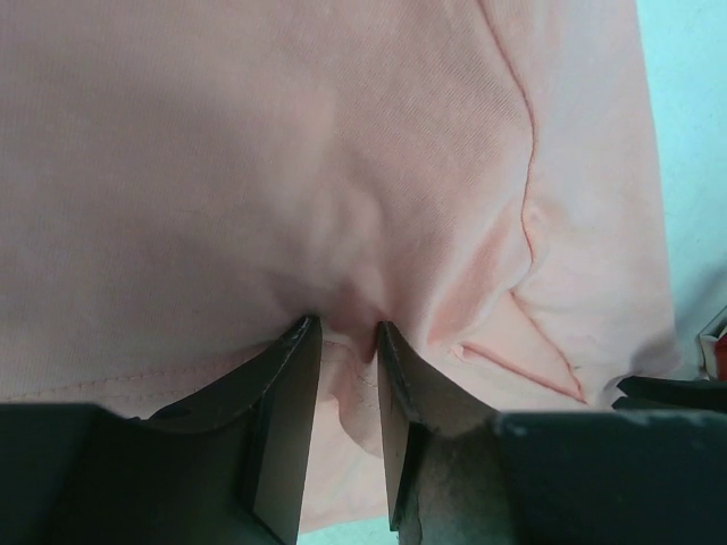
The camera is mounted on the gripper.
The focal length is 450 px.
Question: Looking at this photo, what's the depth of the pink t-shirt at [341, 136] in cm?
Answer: It's about 12 cm away.

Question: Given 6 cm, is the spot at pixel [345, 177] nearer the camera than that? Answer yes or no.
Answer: no

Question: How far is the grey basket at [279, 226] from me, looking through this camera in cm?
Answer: No grey basket in view, so I can't say.

